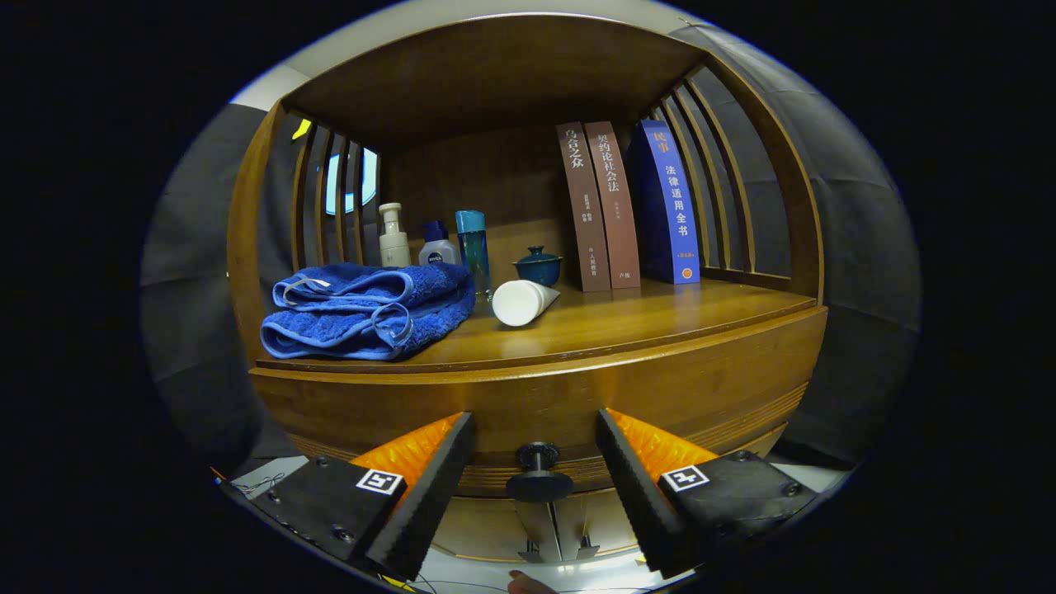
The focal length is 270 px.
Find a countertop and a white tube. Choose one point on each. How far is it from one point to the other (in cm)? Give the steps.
Countertop: pixel (660, 317), depth ≈ 18.6 cm
White tube: pixel (521, 303), depth ≈ 20.9 cm
Offset in the image plane ≈ 10.4 cm
Depth offset = 20.9 - 18.6 = 2.3 cm
Total distance = sqrt(offset in the image plane^2 + depth offset^2) = sqrt(10.4^2 + 2.3^2) = 10.7 cm
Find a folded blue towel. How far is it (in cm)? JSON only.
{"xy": [364, 317], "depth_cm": 15.8}
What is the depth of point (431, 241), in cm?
37.1
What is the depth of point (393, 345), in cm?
14.3
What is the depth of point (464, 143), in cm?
42.9
